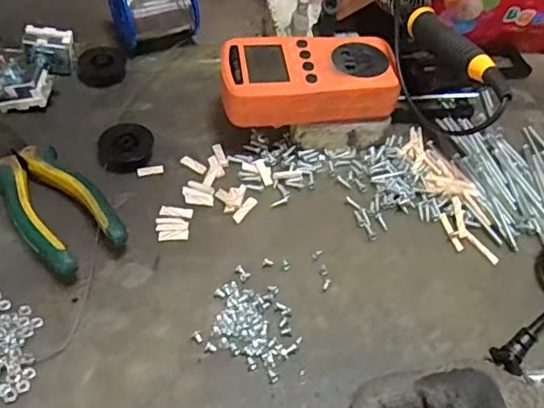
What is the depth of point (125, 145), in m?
0.394
